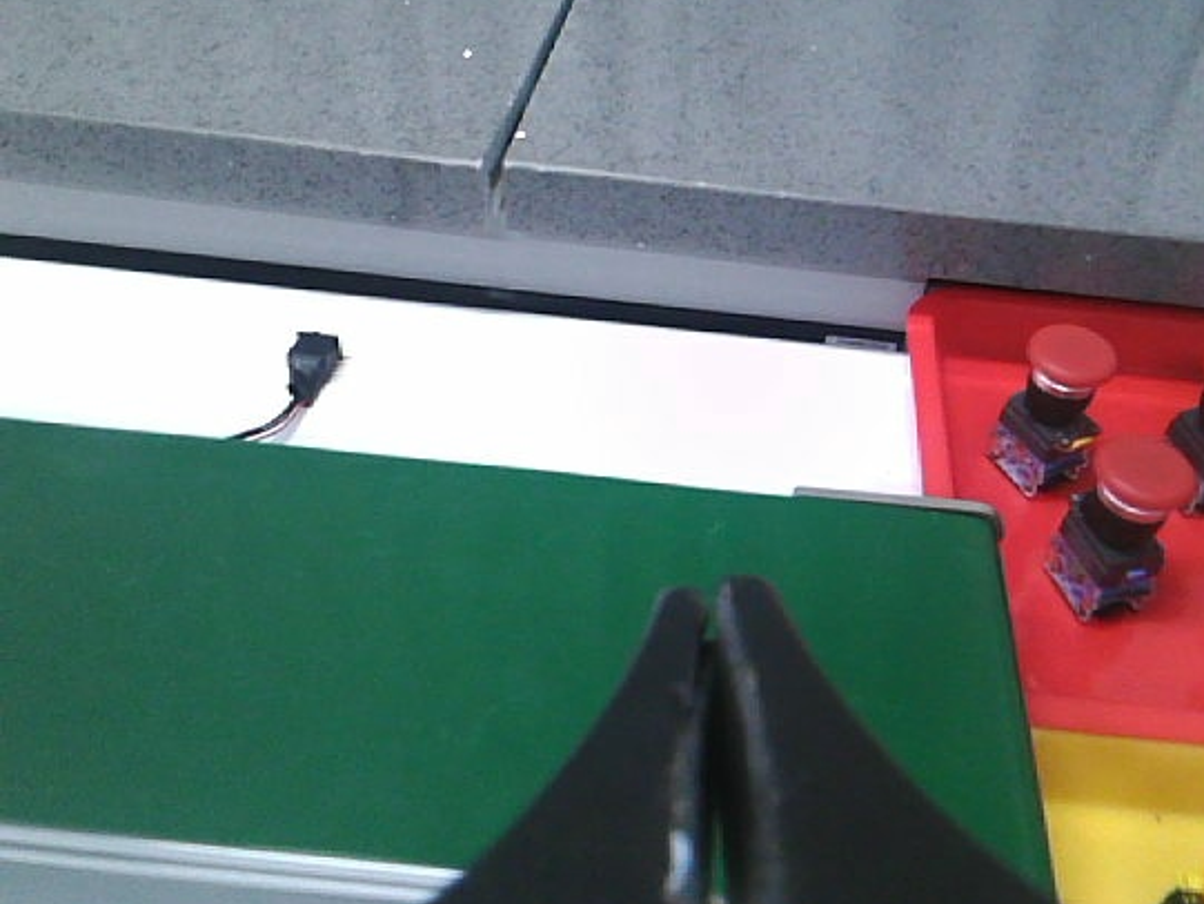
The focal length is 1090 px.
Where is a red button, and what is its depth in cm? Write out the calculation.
Location: (1145, 475)
Opposite edges: (1098, 479), (1196, 479)
Size in pixels = 1196 - 1098 = 98 px
True size ≈ 3.7 cm
Depth = focal length · true size / size in pixels = 1090 · 3.7 / 98 = 41.2 cm
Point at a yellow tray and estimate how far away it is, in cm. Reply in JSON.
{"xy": [1140, 809], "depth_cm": 39.7}
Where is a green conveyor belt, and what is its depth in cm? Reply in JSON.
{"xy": [270, 646], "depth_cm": 35.1}
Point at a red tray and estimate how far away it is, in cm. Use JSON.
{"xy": [1185, 669], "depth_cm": 44.4}
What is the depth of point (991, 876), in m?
0.065
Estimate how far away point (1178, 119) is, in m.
0.611
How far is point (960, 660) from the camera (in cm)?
36.3
